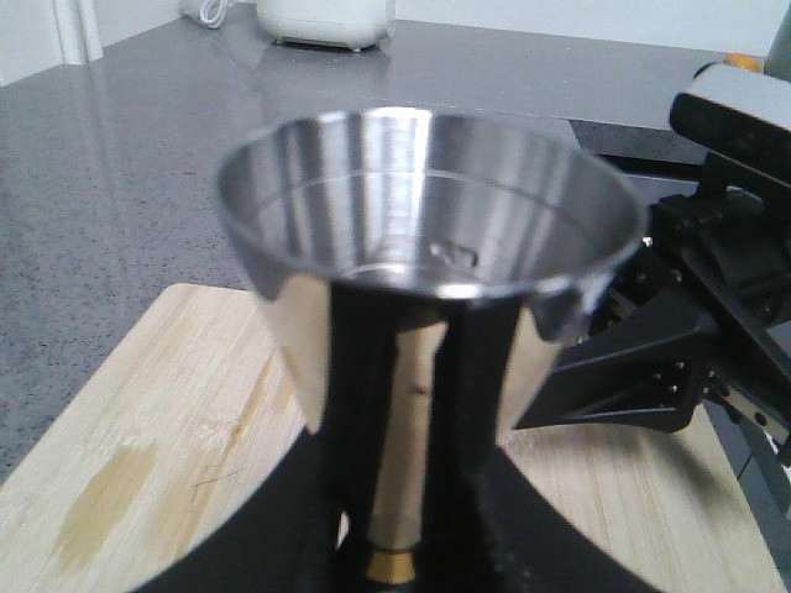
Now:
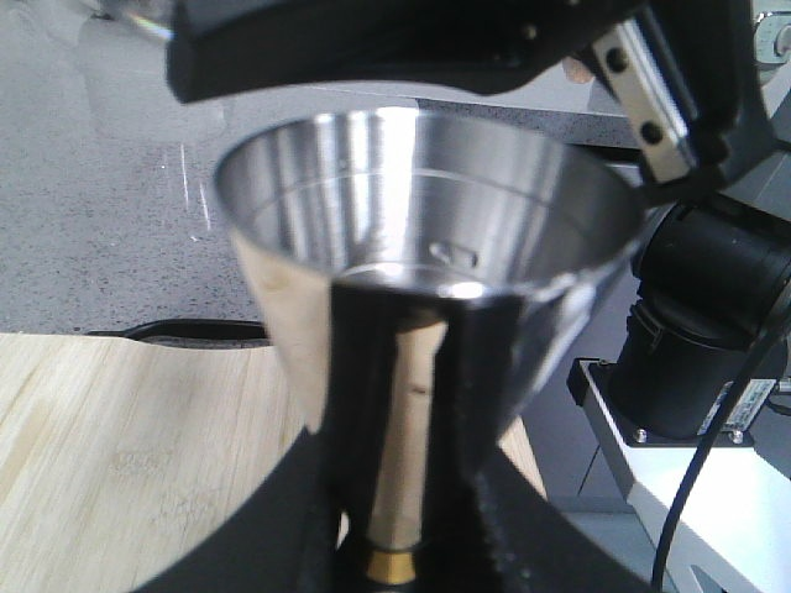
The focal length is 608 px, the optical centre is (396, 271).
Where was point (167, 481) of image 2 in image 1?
hidden
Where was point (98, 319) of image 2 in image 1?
hidden
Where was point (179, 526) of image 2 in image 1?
hidden
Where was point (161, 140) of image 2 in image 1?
hidden
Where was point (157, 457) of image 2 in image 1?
hidden
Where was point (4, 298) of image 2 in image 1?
hidden
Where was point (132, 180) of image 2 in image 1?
hidden
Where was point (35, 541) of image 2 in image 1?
hidden
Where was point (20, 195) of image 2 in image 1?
hidden
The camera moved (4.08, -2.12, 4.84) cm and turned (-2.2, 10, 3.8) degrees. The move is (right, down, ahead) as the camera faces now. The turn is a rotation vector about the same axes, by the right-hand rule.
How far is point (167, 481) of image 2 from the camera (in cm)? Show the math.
Same point in image 1: hidden, so can't triangulate
Depth by eye ≈ 21.9 cm
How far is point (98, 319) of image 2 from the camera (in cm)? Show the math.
Same point in image 1: hidden, so can't triangulate
Depth by eye ≈ 31.7 cm
